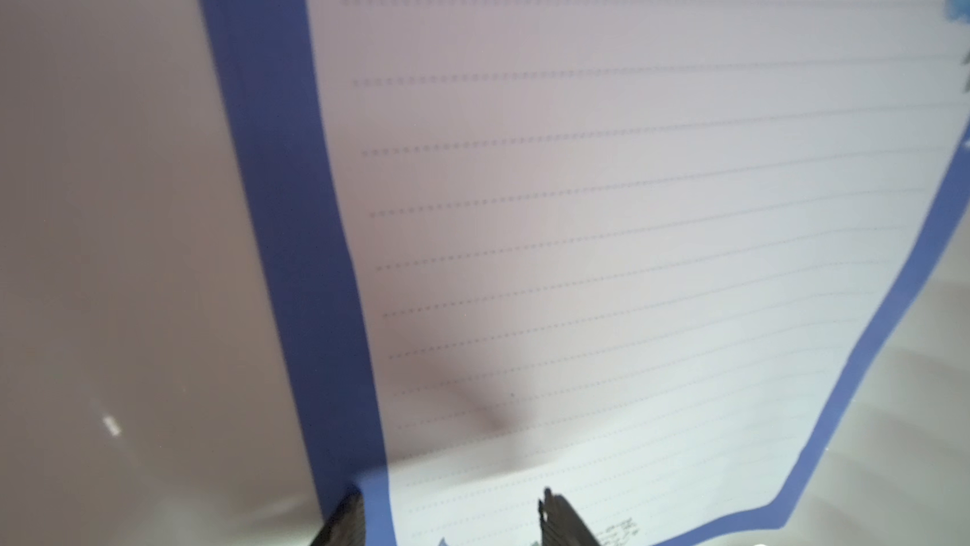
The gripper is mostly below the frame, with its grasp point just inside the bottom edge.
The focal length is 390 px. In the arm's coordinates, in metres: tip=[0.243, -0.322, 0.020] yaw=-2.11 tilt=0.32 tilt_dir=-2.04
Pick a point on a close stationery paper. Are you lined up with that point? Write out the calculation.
Close stationery paper: at (610, 189)
Spot straight below the gripper: (441, 490)
Offset right in the image: about 0.034 m
Offset up in the image: about 0.073 m
Image right, in the arm's axes = (cos(yaw), sin(yaw)) = (cos(-2.11), sin(-2.11)) = (-0.513, -0.858)
Image up, in the arm's axes = (-sin(yaw), cos(yaw)) = (0.858, -0.513)
Move = offset right * image right + offset up * image up = 0.034 * (-0.513, -0.858) + 0.073 * (0.858, -0.513) = (0.045, -0.067) m
Target = tip + move = (0.243, -0.322) + (0.045, -0.067) = (0.288, -0.389) m
Distance to move = sqrt(0.045^2 + (-0.067)^2) = 0.081 m
Lined up (within 0.02 m)? 0.081 >= 0.02, so no
